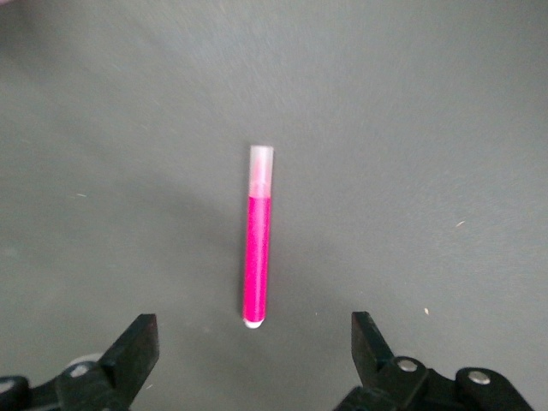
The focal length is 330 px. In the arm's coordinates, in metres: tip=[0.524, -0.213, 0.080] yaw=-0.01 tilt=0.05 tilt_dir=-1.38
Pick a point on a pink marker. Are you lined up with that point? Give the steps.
Pink marker: pixel (255, 277)
Spot straight below the gripper: (261, 281)
Gap right in the image: about -0.004 m
Gap up in the image: about 0.003 m
Image right, in the arm's axes = (cos(yaw), sin(yaw)) = (cos(-0.01), sin(-0.01)) = (1.000, -0.010)
Image up, in the arm's axes = (-sin(yaw), cos(yaw)) = (0.010, 1.000)
Move = gap right * image right + gap up * image up = -0.004 * (1.000, -0.010) + 0.003 * (0.010, 1.000) = (-0.004, 0.003) m
Goal = tip + move = (0.524, -0.213) + (-0.004, 0.003) = (0.520, -0.210) m
Length of the move = sqrt((-0.004)^2 + 0.003^2) = 0.005 m
Lined up (within 0.02 m)? 0.005 < 0.02, so yes
